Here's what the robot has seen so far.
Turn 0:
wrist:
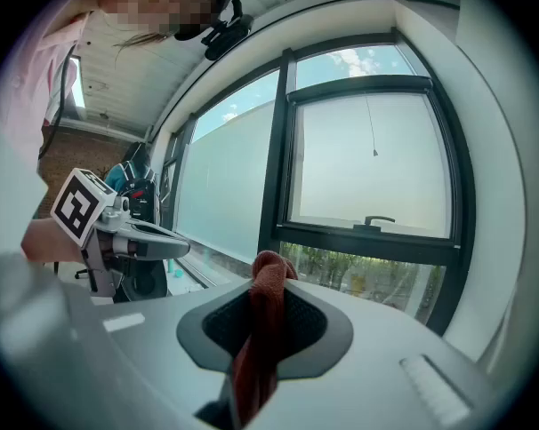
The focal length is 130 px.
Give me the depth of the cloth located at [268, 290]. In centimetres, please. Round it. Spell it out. nine centimetres
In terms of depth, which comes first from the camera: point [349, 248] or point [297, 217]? point [349, 248]
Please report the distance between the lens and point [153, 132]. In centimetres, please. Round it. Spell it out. two hundred twenty-two centimetres
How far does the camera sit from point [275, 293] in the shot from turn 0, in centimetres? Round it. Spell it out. eight centimetres
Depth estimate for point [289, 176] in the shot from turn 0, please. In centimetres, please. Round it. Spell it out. seventy-one centimetres
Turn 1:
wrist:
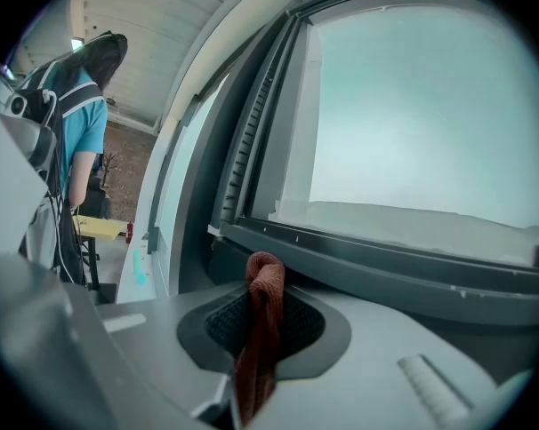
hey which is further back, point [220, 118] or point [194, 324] point [220, 118]
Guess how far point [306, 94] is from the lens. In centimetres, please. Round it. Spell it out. twenty-one centimetres
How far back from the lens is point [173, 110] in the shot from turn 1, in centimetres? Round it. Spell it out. one hundred seventy centimetres
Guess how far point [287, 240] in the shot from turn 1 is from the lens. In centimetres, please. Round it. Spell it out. eleven centimetres
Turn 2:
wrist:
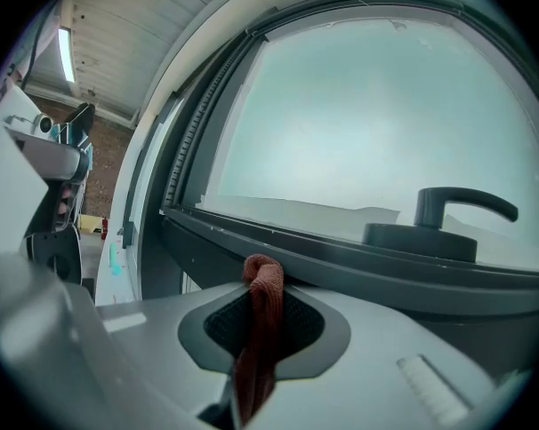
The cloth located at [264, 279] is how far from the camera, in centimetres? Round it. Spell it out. nine centimetres
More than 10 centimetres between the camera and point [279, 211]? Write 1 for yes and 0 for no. 1
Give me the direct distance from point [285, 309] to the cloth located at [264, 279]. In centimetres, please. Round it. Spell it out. three centimetres
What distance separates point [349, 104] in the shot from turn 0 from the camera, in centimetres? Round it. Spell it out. fifty-seven centimetres
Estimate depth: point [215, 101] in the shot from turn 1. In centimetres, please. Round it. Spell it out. twenty centimetres
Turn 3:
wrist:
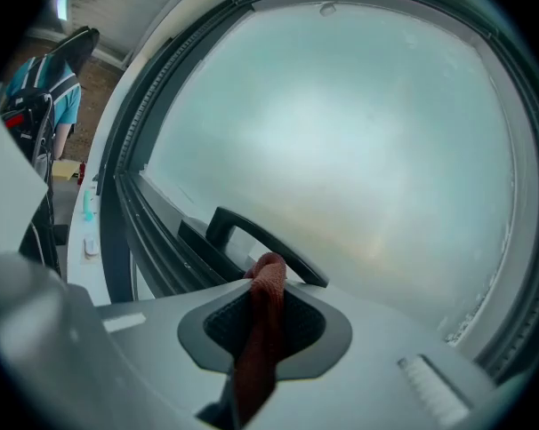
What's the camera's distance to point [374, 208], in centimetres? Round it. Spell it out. eleven centimetres
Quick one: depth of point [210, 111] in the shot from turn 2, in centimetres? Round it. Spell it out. twenty-seven centimetres
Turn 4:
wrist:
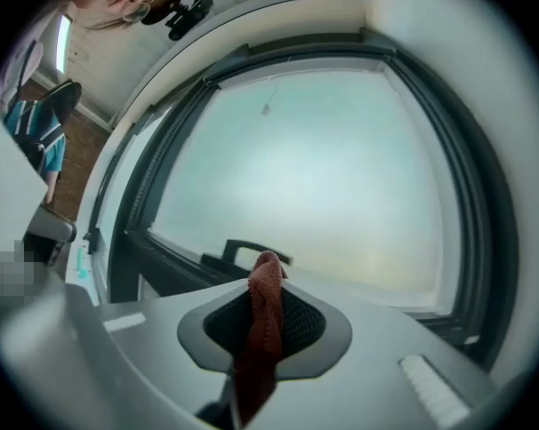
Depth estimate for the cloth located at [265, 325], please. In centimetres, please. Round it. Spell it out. eight centimetres
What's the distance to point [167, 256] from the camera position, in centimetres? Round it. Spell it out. twenty-four centimetres
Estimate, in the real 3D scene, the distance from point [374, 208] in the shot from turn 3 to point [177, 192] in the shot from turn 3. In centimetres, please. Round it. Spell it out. thirty centimetres
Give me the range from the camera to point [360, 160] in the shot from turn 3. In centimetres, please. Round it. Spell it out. eleven centimetres
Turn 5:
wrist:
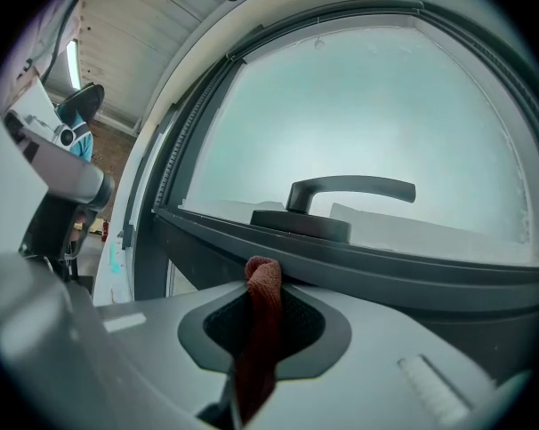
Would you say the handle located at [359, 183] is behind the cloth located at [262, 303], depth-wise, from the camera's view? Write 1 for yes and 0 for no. 1
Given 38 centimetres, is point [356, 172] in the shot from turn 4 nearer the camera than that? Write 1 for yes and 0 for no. 1
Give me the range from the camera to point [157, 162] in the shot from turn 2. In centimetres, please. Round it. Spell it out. twenty-five centimetres
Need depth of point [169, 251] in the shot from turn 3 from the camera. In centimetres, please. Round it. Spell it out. thirteen centimetres
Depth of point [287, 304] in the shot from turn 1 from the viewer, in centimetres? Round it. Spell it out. eight centimetres
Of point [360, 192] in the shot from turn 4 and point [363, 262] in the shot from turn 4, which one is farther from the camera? point [360, 192] in the shot from turn 4
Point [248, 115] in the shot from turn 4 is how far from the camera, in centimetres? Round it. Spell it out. thirty-seven centimetres
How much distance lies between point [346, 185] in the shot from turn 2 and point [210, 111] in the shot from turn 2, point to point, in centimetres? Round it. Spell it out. thirty-six centimetres
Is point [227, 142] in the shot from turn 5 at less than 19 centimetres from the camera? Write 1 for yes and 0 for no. 0
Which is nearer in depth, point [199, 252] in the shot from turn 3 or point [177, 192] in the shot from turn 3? point [199, 252] in the shot from turn 3
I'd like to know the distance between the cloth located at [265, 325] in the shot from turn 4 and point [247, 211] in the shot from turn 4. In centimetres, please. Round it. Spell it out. twenty-two centimetres
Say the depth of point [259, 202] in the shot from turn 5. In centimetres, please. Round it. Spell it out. twenty-two centimetres
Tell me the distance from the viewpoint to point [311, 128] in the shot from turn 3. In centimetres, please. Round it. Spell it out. thirteen centimetres
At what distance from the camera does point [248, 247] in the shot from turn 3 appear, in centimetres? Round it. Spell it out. sixteen centimetres
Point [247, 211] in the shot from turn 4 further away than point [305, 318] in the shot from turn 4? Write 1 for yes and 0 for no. 1
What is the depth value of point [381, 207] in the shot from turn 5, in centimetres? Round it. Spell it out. thirteen centimetres
